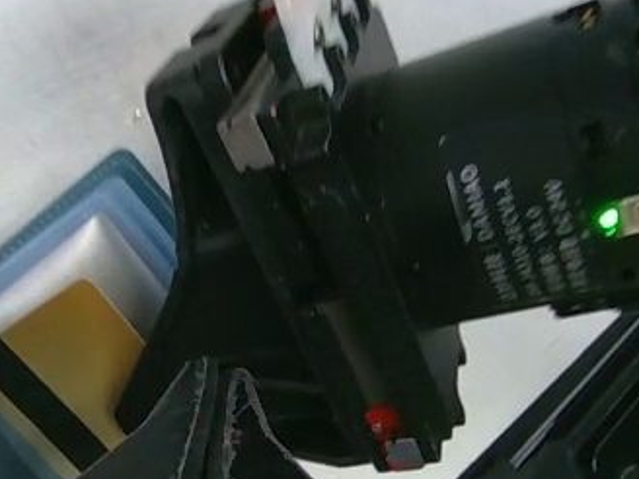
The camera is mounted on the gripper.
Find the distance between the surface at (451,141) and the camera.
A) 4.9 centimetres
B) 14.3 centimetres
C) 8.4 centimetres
B) 14.3 centimetres
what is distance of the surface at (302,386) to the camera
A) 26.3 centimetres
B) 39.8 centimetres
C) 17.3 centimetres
C) 17.3 centimetres
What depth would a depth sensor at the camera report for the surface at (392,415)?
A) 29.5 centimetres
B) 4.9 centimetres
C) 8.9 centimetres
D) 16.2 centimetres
D) 16.2 centimetres
